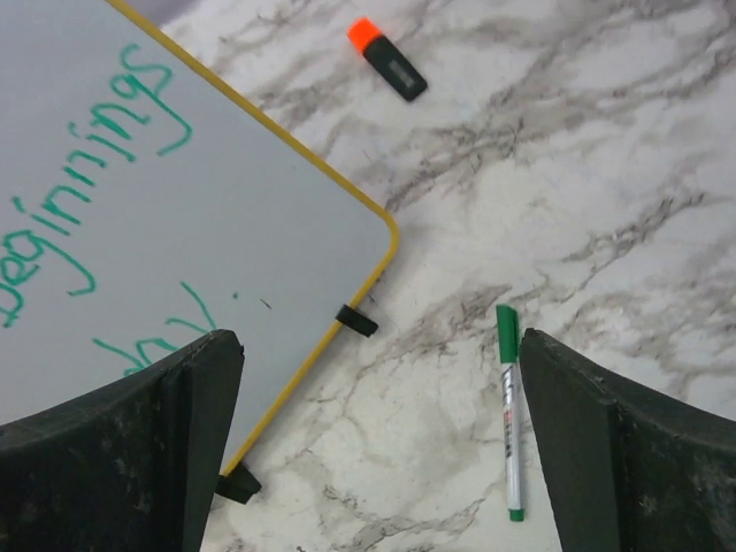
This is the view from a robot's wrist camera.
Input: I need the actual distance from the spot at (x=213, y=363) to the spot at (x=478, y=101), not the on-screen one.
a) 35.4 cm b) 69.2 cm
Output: a)
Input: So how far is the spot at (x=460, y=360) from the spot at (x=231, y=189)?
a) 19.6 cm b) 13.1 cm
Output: a)
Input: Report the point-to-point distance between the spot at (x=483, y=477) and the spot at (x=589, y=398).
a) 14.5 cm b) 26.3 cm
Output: b)
